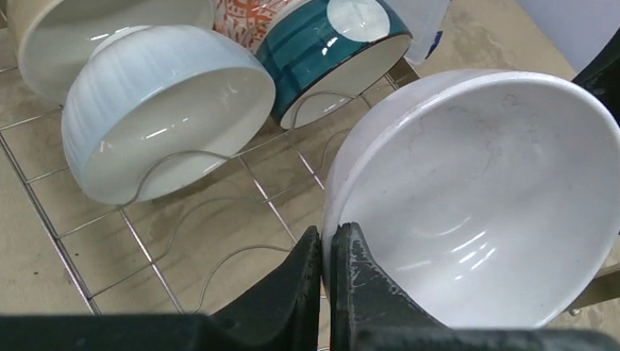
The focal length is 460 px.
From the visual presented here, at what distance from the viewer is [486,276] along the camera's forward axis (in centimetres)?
18.2

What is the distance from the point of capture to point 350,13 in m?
0.277

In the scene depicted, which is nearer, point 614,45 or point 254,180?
point 614,45

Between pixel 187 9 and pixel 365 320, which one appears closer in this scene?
pixel 365 320

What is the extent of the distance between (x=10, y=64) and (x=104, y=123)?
0.623ft

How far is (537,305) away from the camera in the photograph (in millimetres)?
168

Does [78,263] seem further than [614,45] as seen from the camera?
Yes

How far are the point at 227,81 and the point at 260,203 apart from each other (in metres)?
0.127

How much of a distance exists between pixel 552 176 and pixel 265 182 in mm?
246

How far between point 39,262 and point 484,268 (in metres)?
0.266

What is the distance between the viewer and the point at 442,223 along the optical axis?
18.7 cm

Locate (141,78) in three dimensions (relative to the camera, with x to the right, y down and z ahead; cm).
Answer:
(-7.6, -4.5, 21.7)

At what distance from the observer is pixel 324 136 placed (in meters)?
0.413

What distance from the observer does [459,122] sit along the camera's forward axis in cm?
16.5

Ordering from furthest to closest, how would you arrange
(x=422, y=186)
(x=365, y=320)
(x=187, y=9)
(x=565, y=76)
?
(x=565, y=76) → (x=187, y=9) → (x=422, y=186) → (x=365, y=320)

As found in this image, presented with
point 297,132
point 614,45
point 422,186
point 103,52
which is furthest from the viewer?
point 297,132

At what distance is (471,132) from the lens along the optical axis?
16.7 centimetres

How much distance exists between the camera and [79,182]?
24.1 centimetres

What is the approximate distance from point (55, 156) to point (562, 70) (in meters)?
0.592

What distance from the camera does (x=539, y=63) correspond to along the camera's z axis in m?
0.573

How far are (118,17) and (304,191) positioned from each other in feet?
0.607

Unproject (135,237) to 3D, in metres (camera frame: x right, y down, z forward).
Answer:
(-0.117, 0.042, 0.325)

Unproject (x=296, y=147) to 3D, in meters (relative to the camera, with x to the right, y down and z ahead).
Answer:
(-0.011, -0.024, 0.397)
